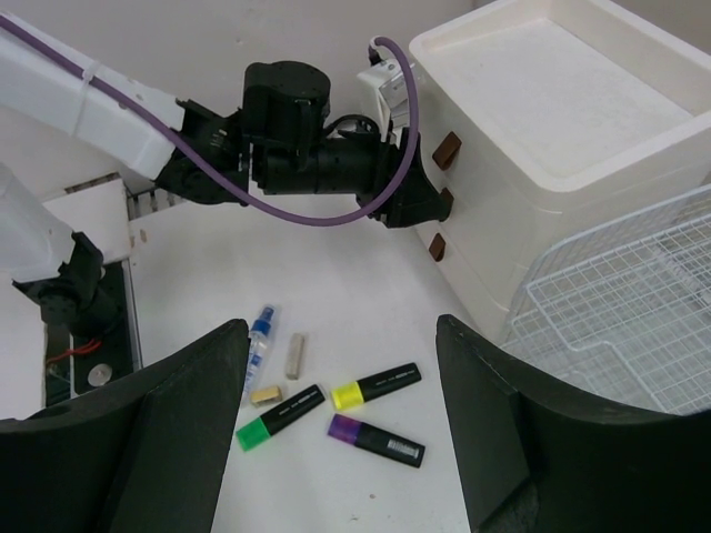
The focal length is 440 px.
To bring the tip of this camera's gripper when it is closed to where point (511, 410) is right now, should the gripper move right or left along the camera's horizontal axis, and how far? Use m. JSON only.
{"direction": "right", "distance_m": 0.032}

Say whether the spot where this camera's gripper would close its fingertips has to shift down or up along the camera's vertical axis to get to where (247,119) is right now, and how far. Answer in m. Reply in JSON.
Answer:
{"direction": "up", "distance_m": 0.144}

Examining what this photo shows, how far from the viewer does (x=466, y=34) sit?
0.48m

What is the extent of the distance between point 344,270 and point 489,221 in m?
0.25

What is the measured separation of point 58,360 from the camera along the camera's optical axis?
0.57 metres

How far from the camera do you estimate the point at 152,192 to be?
0.78 m

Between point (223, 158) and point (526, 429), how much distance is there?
1.217ft

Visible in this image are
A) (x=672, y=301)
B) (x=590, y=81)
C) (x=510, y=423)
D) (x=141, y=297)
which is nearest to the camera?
(x=510, y=423)

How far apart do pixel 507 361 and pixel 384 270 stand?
512mm

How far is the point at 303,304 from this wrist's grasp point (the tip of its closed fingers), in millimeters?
446

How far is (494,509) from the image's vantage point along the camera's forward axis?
88mm

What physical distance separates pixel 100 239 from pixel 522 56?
25.49 inches

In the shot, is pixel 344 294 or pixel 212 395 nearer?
pixel 212 395

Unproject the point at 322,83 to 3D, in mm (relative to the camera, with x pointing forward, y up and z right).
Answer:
(359, 152, -29)

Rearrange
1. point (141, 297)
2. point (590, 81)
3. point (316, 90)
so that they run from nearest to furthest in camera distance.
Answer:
point (316, 90) → point (590, 81) → point (141, 297)

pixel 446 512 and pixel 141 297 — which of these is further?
pixel 141 297

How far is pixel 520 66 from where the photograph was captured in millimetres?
448

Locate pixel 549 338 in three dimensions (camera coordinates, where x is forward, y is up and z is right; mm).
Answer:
(527, -83, 231)

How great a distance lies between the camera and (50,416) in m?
0.07

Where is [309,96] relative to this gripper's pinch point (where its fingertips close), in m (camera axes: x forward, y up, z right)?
(0.196, 0.156, -0.033)

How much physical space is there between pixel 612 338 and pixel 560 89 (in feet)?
0.97

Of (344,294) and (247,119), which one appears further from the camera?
(344,294)

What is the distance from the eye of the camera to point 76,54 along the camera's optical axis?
12.80 inches

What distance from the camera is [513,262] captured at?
0.41 m

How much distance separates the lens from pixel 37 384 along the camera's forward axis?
555 millimetres

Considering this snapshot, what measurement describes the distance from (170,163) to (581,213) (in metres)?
0.35

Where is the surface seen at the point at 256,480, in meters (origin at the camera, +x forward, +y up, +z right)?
(0.465, -0.225, -0.108)
